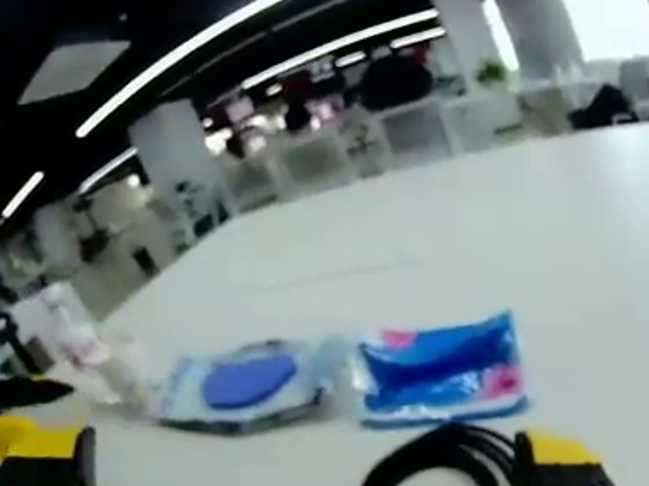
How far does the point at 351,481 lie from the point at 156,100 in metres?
5.920

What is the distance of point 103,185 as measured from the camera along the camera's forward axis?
4.828 metres

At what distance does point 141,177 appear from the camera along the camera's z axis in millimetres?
5128

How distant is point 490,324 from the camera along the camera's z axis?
0.247 m

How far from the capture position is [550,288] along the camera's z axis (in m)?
0.319

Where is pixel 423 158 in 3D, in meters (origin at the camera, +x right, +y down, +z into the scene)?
(0.621, -0.534, 2.172)

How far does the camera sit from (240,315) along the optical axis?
51.8 cm

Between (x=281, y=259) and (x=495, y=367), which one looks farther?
(x=281, y=259)

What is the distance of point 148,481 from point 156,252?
4.494m

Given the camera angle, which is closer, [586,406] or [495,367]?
[586,406]

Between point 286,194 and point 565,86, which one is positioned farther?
point 286,194

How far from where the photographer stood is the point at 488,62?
3.035 meters

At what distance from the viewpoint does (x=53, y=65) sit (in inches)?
85.57

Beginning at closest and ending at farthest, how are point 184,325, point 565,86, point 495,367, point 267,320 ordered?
point 495,367
point 267,320
point 184,325
point 565,86

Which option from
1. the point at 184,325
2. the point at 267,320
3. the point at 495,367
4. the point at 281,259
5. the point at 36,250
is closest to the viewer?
the point at 495,367

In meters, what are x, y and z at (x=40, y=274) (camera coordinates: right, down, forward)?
(-4.086, 0.363, 4.058)

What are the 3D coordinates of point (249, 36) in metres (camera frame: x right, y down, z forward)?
(-1.021, -3.013, 4.571)

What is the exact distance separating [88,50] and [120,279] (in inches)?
116.95

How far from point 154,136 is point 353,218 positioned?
17.438 ft

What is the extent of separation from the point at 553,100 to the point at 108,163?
5788 millimetres

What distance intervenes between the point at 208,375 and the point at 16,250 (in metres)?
5.492

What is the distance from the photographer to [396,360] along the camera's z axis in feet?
0.895

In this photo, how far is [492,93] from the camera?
9.516 feet
